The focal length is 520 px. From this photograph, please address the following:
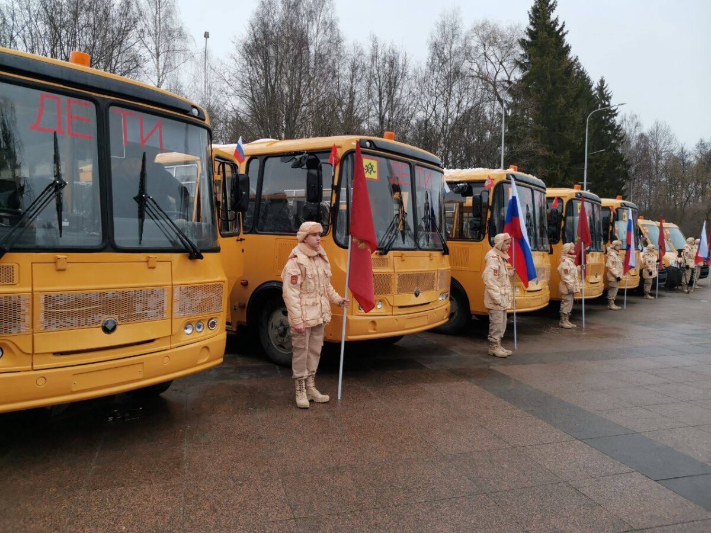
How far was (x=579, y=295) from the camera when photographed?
41.3 feet

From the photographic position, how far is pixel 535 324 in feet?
39.3

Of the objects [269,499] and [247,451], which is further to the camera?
[247,451]

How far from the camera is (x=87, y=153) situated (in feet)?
13.8

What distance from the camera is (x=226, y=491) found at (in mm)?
3814

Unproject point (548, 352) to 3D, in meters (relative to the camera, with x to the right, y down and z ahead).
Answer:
(3.31, 1.48, 8.95)

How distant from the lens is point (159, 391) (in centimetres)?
574

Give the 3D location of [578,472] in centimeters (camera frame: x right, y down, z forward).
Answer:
(186, 171, 435)

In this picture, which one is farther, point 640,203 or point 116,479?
point 640,203

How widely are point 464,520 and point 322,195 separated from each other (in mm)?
4182

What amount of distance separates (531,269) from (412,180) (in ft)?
9.71

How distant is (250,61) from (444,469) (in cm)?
2516

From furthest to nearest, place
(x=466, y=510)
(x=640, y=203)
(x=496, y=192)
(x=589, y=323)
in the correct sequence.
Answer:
1. (x=640, y=203)
2. (x=589, y=323)
3. (x=496, y=192)
4. (x=466, y=510)

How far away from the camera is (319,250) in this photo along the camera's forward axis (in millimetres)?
5664

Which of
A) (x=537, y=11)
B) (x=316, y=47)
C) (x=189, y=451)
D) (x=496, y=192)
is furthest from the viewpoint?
(x=537, y=11)

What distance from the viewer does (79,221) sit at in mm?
4109

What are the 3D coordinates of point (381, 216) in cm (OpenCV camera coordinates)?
(34, -66, 693)

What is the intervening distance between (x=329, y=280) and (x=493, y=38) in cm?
3603

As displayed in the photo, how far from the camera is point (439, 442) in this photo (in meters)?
4.89

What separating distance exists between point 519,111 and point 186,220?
35941 mm

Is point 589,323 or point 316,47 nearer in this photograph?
point 589,323

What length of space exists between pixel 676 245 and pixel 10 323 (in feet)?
77.6

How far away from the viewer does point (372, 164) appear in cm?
688
